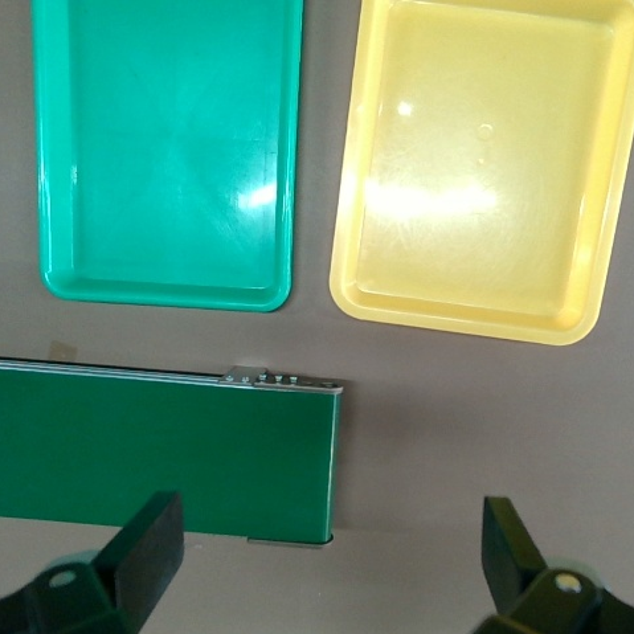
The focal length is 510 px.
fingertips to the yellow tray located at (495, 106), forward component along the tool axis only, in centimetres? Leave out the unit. 36.1
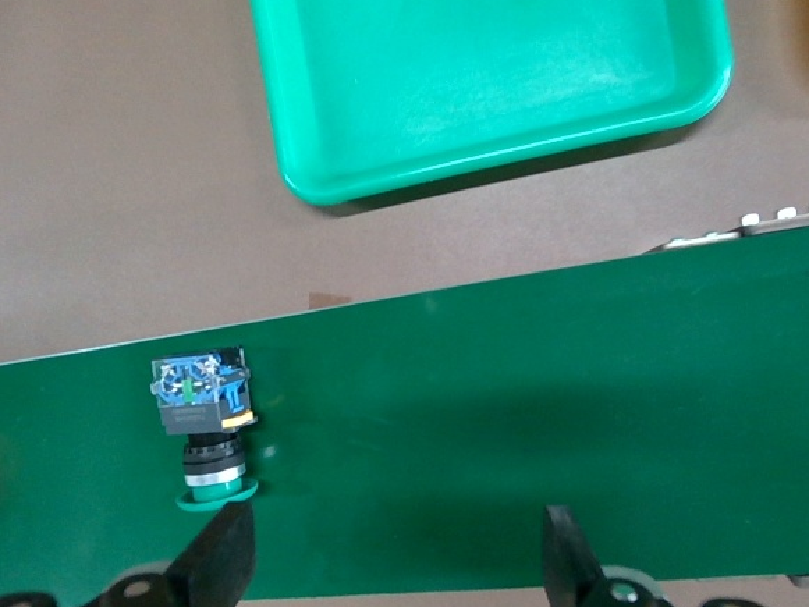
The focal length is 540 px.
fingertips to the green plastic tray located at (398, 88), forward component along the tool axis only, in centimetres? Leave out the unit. 18.8
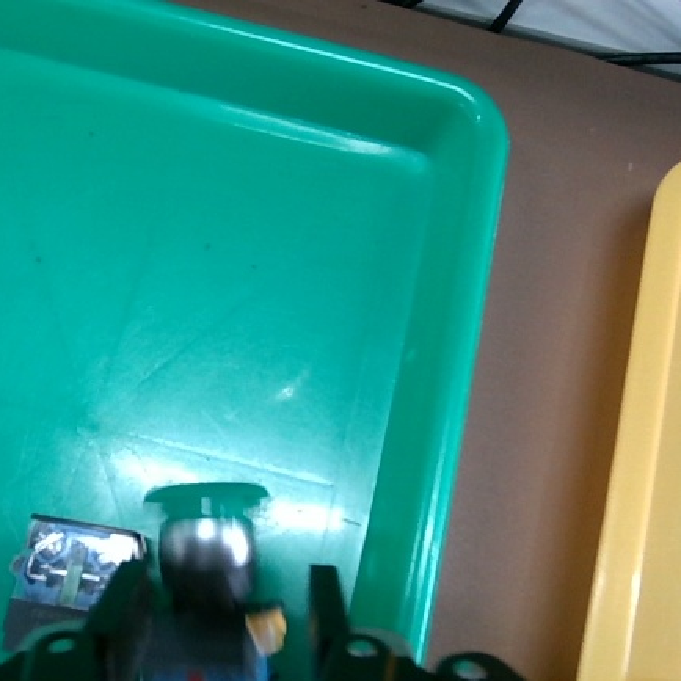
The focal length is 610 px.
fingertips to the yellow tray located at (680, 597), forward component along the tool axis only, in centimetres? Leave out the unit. 4.9
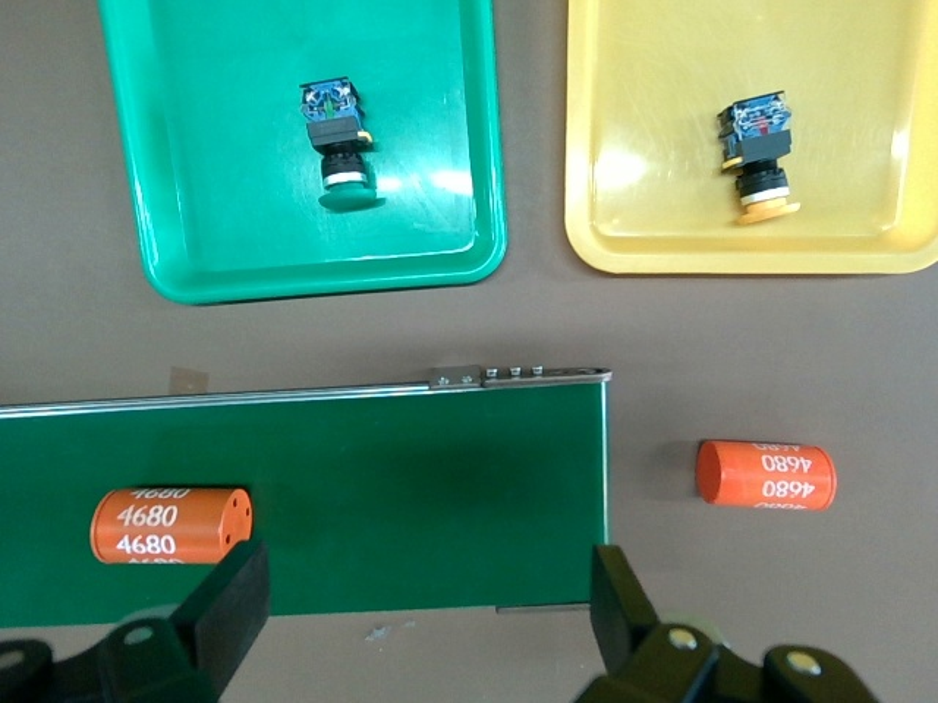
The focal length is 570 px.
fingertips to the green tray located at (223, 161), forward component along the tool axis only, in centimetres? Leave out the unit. 26.1
